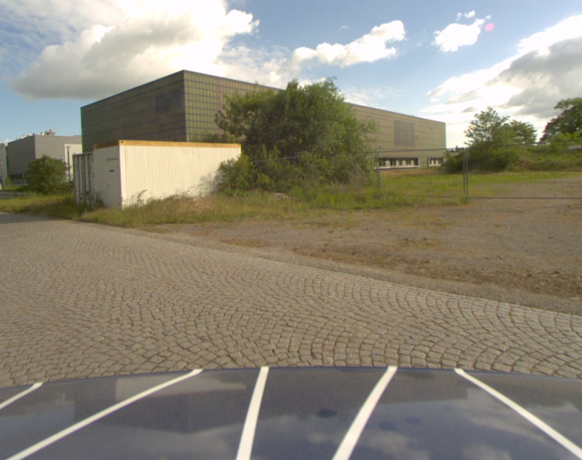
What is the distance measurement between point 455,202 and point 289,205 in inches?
234

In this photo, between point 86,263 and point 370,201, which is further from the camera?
point 370,201

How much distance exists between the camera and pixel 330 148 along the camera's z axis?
20865 millimetres

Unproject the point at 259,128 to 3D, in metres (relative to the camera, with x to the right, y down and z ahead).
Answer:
(-1.98, -6.07, 22.01)

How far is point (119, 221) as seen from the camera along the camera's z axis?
1175 centimetres

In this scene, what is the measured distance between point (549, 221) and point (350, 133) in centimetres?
1310

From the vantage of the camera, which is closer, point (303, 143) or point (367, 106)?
point (303, 143)

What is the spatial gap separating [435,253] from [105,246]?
7.05 m

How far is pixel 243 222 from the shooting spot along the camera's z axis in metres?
11.4

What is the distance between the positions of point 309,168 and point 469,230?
11.5 m

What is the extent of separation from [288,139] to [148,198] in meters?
9.56

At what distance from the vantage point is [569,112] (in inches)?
2887

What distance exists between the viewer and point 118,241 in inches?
362

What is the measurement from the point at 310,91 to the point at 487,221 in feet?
45.6

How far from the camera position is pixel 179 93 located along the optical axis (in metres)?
31.9

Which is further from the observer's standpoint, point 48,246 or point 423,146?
point 423,146

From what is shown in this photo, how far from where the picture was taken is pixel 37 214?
16.5 meters

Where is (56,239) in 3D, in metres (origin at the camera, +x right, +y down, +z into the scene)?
(-6.34, 0.24, 9.88)

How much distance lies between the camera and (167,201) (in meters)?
14.9

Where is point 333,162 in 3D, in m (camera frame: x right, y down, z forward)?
(2.58, -4.26, 23.40)

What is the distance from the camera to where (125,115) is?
3817 centimetres

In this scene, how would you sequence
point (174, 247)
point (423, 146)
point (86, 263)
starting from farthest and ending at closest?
point (423, 146) → point (174, 247) → point (86, 263)

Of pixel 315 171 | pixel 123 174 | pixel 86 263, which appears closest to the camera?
pixel 86 263
